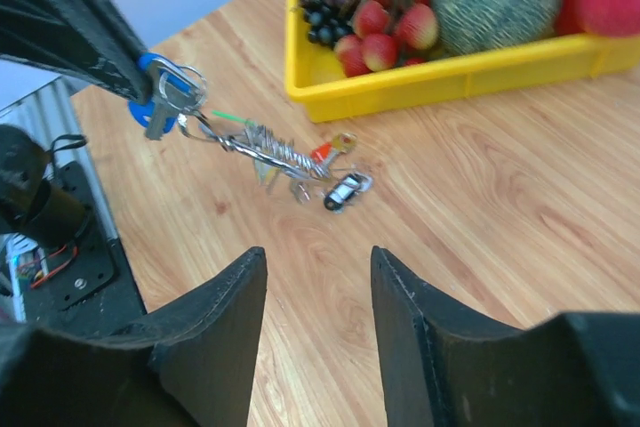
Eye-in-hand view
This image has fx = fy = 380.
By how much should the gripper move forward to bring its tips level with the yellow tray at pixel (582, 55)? Only counting the approach direction, the yellow tray at pixel (582, 55) is forward of the fingertip plane by 26.6 centimeters.
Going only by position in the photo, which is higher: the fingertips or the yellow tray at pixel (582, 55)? The yellow tray at pixel (582, 55) is higher in the photo.
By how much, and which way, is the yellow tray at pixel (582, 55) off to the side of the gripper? The sideways correction needed to align the end effector with the yellow tray at pixel (582, 55) is 25.8 centimeters to the right.
